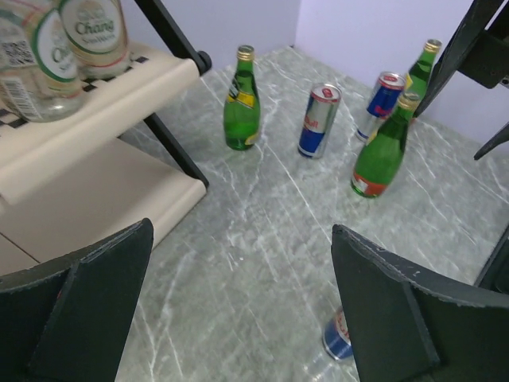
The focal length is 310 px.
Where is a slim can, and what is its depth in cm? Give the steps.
Pixel: (326, 95)
Endpoints: (309, 157), (328, 84)
Span in the image = sqrt((328 - 309)**2 + (157 - 84)**2) = 75 px
Actual span ~ 13.5 cm
Depth = focal length * actual span / span in the image = 310 * 13.5 / 75 = 55.8 cm
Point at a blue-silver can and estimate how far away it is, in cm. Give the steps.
Pixel: (336, 338)
Endpoints: (331, 319), (341, 360)
Span in the image = sqrt((341 - 331)**2 + (360 - 319)**2) = 42 px
Actual span ~ 4.8 cm
Depth = focal length * actual span / span in the image = 310 * 4.8 / 42 = 35.4 cm
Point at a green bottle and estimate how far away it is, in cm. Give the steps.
Pixel: (380, 158)
Endpoints: (362, 195), (413, 92)
Span in the image = sqrt((413 - 362)**2 + (195 - 92)**2) = 115 px
Actual span ~ 18.4 cm
Depth = focal length * actual span / span in the image = 310 * 18.4 / 115 = 49.6 cm
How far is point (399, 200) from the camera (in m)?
0.55
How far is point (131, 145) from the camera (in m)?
0.55
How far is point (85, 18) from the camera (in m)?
0.27
